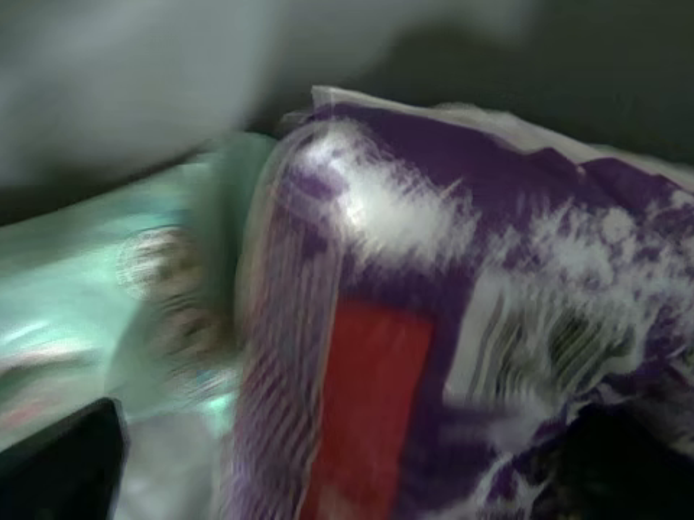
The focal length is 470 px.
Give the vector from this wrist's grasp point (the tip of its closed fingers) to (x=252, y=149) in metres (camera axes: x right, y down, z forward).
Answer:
(-0.019, -0.059, 0.010)

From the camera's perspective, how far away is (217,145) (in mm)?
108

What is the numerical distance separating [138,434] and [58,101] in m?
0.095

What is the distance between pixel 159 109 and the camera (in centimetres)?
10.7

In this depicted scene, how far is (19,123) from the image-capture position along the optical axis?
108mm

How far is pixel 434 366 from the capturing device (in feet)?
0.235

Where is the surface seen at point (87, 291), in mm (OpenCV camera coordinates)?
(-55, 7, 98)

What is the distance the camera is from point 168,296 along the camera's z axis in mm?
102

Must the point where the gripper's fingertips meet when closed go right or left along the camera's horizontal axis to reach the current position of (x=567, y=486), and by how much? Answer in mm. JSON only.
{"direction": "right", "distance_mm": 44}

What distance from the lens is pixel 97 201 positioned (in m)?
0.103

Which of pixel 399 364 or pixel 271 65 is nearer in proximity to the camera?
pixel 399 364

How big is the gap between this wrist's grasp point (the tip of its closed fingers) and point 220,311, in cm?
3.5

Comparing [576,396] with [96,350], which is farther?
[96,350]

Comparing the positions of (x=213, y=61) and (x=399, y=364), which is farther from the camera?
(x=213, y=61)

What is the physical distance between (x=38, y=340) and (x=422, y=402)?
3.27 inches

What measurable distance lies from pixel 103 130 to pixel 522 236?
0.096 meters

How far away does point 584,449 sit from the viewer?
8.6 centimetres

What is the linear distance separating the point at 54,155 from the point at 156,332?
5.1cm

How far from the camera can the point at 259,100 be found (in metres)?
0.107

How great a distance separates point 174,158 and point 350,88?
0.146 ft

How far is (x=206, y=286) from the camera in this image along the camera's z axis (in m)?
0.103

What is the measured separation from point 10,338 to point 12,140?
0.155ft

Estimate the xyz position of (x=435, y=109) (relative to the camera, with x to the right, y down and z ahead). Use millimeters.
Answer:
(20, -34, 106)

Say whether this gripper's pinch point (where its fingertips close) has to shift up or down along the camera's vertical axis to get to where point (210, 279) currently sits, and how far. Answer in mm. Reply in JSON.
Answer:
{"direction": "up", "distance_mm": 30}

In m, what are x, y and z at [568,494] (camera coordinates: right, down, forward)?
(0.042, 0.044, 0.089)
